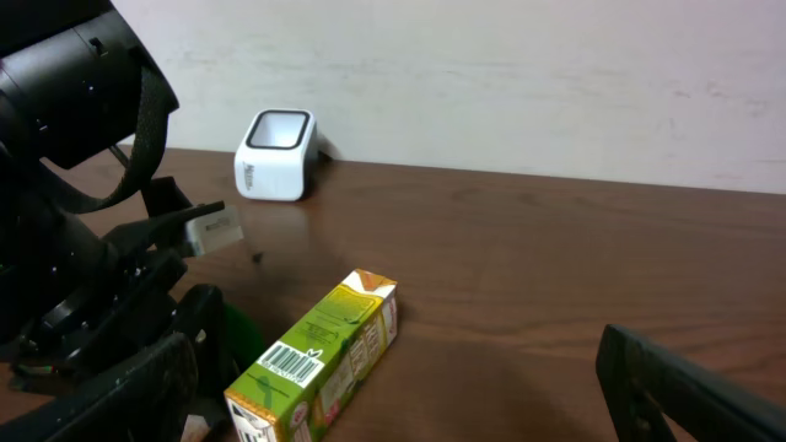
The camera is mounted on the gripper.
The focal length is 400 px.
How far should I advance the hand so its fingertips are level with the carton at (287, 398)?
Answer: 77mm
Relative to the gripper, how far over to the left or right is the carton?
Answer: left by 53mm
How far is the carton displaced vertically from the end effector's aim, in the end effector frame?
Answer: down by 100mm
